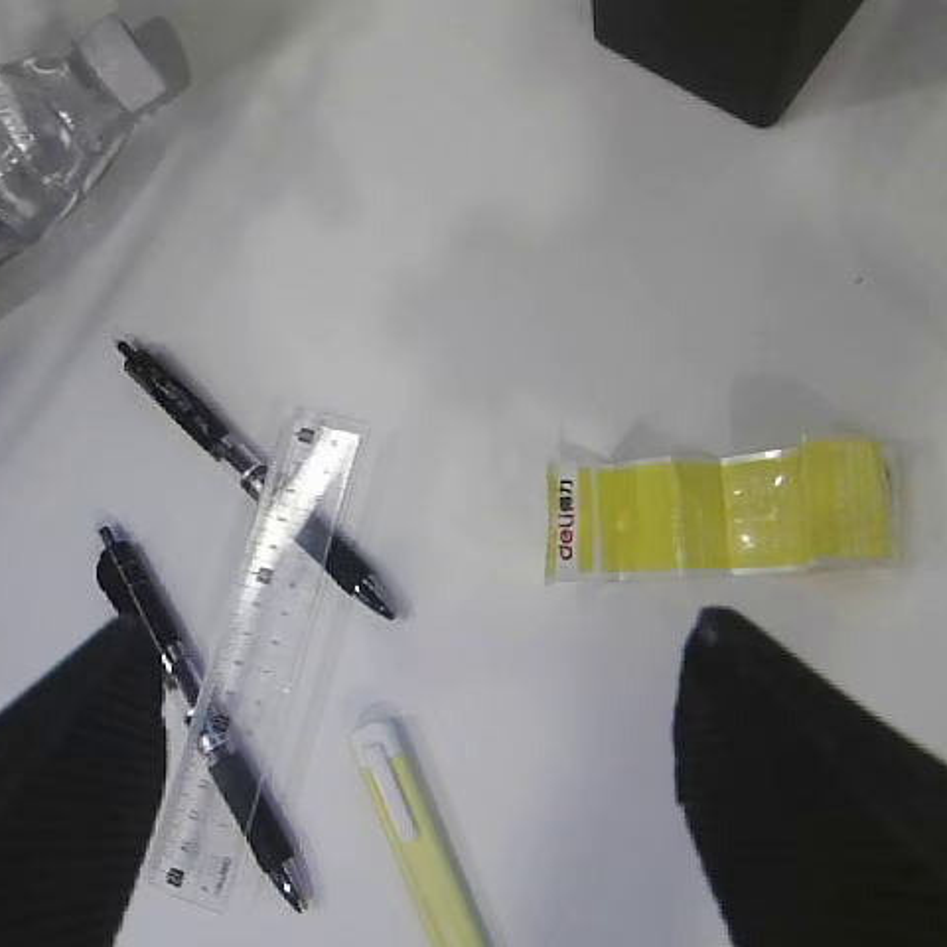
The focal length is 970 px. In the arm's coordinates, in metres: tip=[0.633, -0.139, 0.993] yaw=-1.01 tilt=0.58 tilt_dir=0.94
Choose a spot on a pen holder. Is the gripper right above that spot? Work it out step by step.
Pen holder: pixel (744, 54)
Spot straight below the gripper: (544, 579)
Gap right in the picture ≈ 0.066 m
Gap up in the picture ≈ 0.160 m
Picture right, in the arm's axes = (cos(yaw), sin(yaw)) = (cos(-1.01), sin(-1.01)) = (0.532, -0.847)
Picture up, in the arm's axes = (-sin(yaw), cos(yaw)) = (0.847, 0.532)
Move = gap right * picture right + gap up * picture up = 0.066 * (0.532, -0.847) + 0.160 * (0.847, 0.532) = (0.171, 0.029) m
Goal = tip + move = (0.633, -0.139) + (0.171, 0.029) = (0.804, -0.110) m
Length of the move = sqrt(0.171^2 + 0.029^2) = 0.173 m
Lined up (within 0.02 m)? 0.173 >= 0.02, so no
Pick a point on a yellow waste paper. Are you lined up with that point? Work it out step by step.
Yellow waste paper: pixel (809, 504)
Spot straight below the gripper: (544, 579)
Gap right in the picture ≈ 0.078 m
Gap up in the picture ≈ 0.022 m
Picture right, in the arm's axes = (cos(yaw), sin(yaw)) = (cos(-1.01), sin(-1.01)) = (0.532, -0.847)
Picture up, in the arm's axes = (-sin(yaw), cos(yaw)) = (0.847, 0.532)
Move = gap right * picture right + gap up * picture up = 0.078 * (0.532, -0.847) + 0.022 * (0.847, 0.532) = (0.060, -0.054) m
Goal = tip + move = (0.633, -0.139) + (0.060, -0.054) = (0.693, -0.193) m
Length of the move = sqrt(0.060^2 + (-0.054)^2) = 0.081 m
Lined up (within 0.02 m)? 0.081 >= 0.02, so no
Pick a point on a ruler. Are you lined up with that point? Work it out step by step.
Ruler: pixel (196, 859)
Spot straight below the gripper: (544, 579)
Gap right in the picture ≈ -0.118 m
Gap up in the picture ≈ -0.092 m
Picture right, in the arm's axes = (cos(yaw), sin(yaw)) = (cos(-1.01), sin(-1.01)) = (0.532, -0.847)
Picture up, in the arm's axes = (-sin(yaw), cos(yaw)) = (0.847, 0.532)
Move = gap right * picture right + gap up * picture up = -0.118 * (0.532, -0.847) + (-0.092) * (0.847, 0.532) = (-0.141, 0.051) m
Goal = tip + move = (0.633, -0.139) + (-0.141, 0.051) = (0.492, -0.088) m
Length of the move = sqrt((-0.141)^2 + 0.051^2) = 0.150 m
Lined up (within 0.02 m)? 0.150 >= 0.02, so no
